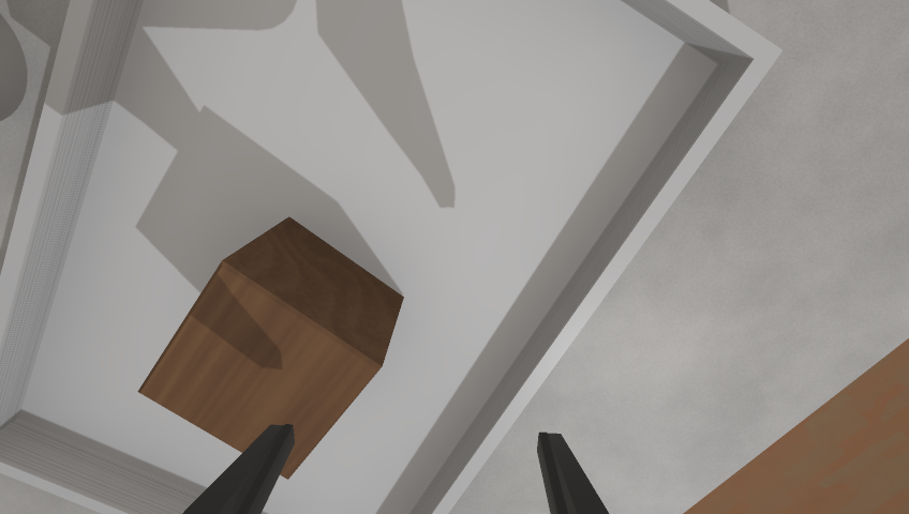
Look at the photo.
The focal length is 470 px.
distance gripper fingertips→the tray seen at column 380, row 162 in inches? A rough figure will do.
4 in.

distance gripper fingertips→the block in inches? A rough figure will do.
2 in.

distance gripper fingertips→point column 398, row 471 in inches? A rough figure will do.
4 in.

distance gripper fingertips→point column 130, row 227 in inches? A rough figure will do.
6 in.

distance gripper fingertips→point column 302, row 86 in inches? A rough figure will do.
5 in.

